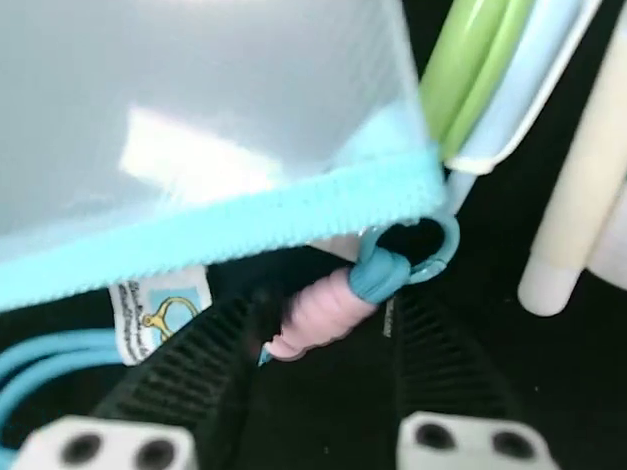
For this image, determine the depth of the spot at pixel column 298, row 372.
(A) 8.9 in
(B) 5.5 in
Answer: B
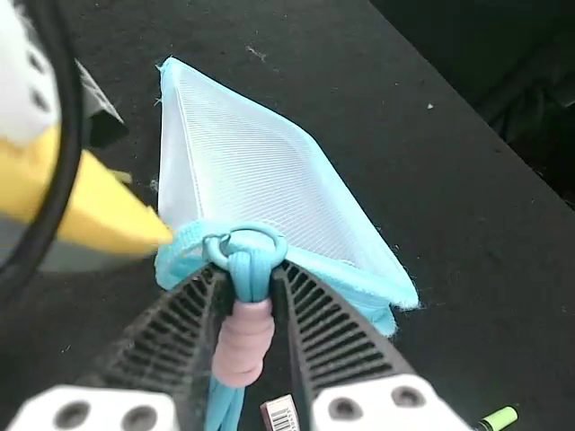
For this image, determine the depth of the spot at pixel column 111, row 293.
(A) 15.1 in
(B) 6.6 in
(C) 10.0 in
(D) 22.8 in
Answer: C
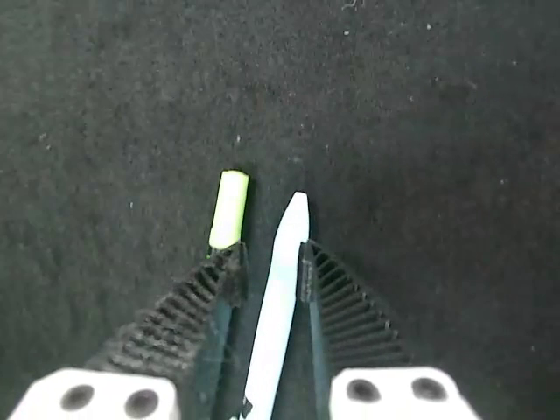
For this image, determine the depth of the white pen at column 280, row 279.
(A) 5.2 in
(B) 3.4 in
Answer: A
